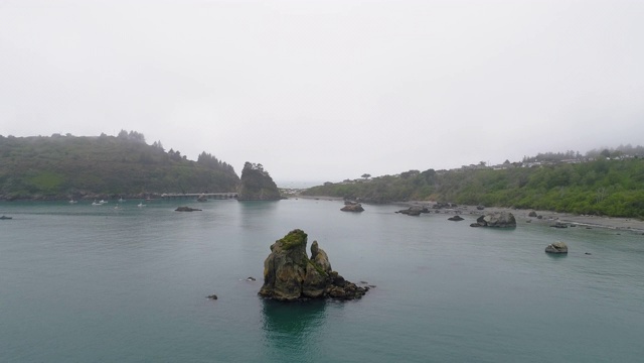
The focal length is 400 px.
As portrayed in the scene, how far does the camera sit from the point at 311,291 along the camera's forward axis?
54594mm

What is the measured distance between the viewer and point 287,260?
55.2 m

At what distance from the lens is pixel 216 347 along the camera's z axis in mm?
40656

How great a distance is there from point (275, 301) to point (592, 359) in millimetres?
35762

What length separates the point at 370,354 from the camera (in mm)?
39594

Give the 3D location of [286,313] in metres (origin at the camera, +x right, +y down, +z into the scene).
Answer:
(-4.47, 16.42, 50.00)

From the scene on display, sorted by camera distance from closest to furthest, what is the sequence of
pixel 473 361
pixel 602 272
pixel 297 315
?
pixel 473 361, pixel 297 315, pixel 602 272

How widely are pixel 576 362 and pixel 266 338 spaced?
30.7 metres

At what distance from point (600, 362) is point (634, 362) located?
3.26 meters

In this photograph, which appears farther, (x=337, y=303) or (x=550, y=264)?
(x=550, y=264)

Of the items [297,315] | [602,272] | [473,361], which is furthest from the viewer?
[602,272]

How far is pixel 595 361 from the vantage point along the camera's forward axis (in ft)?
126

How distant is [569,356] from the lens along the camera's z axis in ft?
129

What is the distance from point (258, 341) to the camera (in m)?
42.4

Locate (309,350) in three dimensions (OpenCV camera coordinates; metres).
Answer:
(-1.28, 17.19, 40.78)

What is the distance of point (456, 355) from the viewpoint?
39.3 m

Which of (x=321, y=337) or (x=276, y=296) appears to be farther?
(x=276, y=296)

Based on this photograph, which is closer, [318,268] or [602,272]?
[318,268]

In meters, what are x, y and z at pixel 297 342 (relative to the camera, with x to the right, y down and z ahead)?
(-2.62, 17.05, 42.47)

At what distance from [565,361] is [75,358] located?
46.7m

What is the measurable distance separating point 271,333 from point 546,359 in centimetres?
2797

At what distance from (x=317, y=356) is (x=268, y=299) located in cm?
1657

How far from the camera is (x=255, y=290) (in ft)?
193
